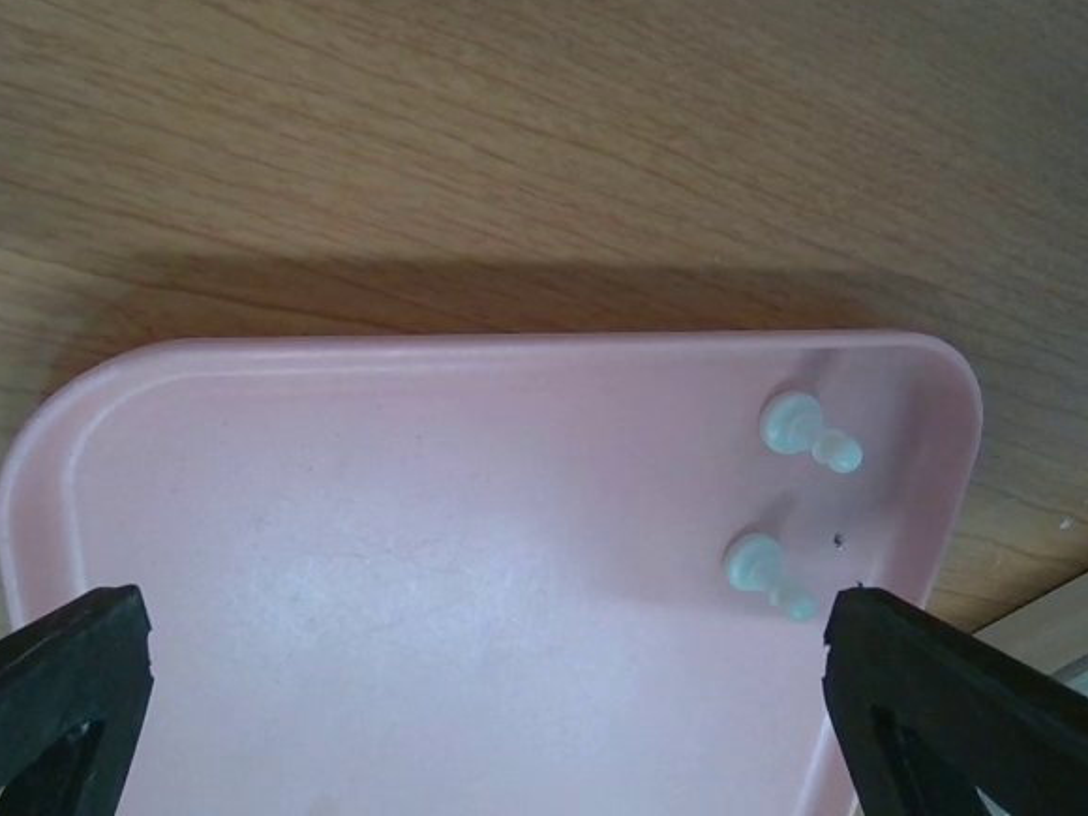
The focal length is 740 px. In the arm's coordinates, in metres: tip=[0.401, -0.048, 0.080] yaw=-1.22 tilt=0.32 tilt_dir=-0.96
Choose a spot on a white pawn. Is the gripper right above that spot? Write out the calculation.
White pawn: pixel (792, 417)
Where the gripper would land: (393, 434)
Gap right in the picture: about 0.095 m
Gap up in the picture: about -0.006 m, after correcting for the viewing angle (in raw pixels, the point is above the landing spot)
Picture right, in the arm's axes = (cos(yaw), sin(yaw)) = (cos(-1.22), sin(-1.22)) = (0.344, -0.939)
Picture up, in the arm's axes = (-sin(yaw), cos(yaw)) = (0.939, 0.344)
Move = gap right * picture right + gap up * picture up = 0.095 * (0.344, -0.939) + (-0.006) * (0.939, 0.344) = (0.027, -0.091) m
New position = tip + move = (0.401, -0.048) + (0.027, -0.091) = (0.428, -0.139) m
Length of the move = sqrt(0.027^2 + (-0.091)^2) = 0.095 m
Lined up (within 0.02 m)? 0.095 >= 0.02, so no
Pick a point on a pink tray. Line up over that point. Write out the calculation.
Pink tray: pixel (421, 558)
Where the gripper would land: (393, 434)
Gap right in the picture: about 0.005 m
Gap up in the picture: about -0.032 m
Picture right, in the arm's axes = (cos(yaw), sin(yaw)) = (cos(-1.22), sin(-1.22)) = (0.344, -0.939)
Picture up, in the arm's axes = (-sin(yaw), cos(yaw)) = (0.939, 0.344)
Move = gap right * picture right + gap up * picture up = 0.005 * (0.344, -0.939) + (-0.032) * (0.939, 0.344) = (-0.028, -0.016) m
New position = tip + move = (0.401, -0.048) + (-0.028, -0.016) = (0.373, -0.064) m
Length of the move = sqrt((-0.028)^2 + (-0.016)^2) = 0.032 m
Lined up already (within 0.02 m)? 0.032 >= 0.02, so no
